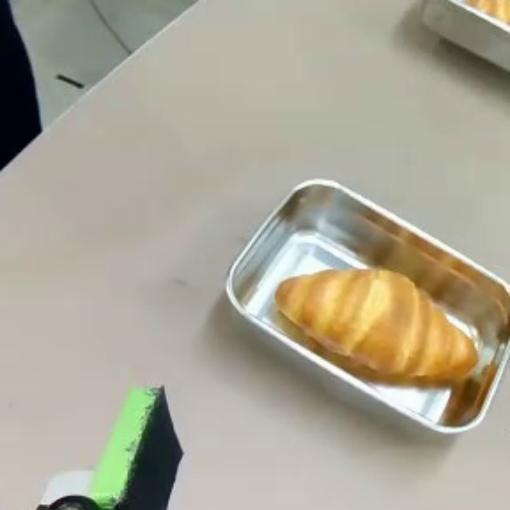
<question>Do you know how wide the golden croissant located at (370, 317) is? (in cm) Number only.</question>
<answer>6.9</answer>
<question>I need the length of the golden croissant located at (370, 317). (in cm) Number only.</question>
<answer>14.4</answer>
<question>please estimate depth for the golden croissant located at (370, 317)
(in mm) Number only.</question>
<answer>418</answer>
